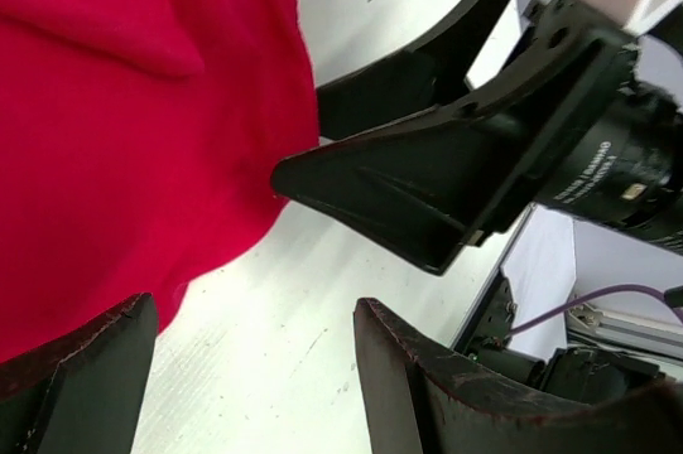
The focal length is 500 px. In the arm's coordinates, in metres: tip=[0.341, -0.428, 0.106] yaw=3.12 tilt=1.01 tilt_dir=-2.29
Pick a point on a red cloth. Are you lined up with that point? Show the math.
Red cloth: pixel (91, 105)
Where the gripper would land if lowered vertically: (122, 268)
Error right in the picture ≈ -0.010 m
Error up in the picture ≈ 0.064 m
Picture right, in the arm's axes = (cos(yaw), sin(yaw)) = (cos(3.12), sin(3.12)) = (-1.000, 0.022)
Picture up, in the arm's axes = (-sin(yaw), cos(yaw)) = (-0.022, -1.000)
Move = error right * picture right + error up * picture up = -0.010 * (-1.000, 0.022) + 0.064 * (-0.022, -1.000) = (0.009, -0.064) m
Target = tip + move = (0.341, -0.428) + (0.009, -0.064) = (0.350, -0.492) m
Distance to move = sqrt(0.009^2 + (-0.064)^2) = 0.065 m
Lined up (within 0.02 m)? 0.065 >= 0.02, so no
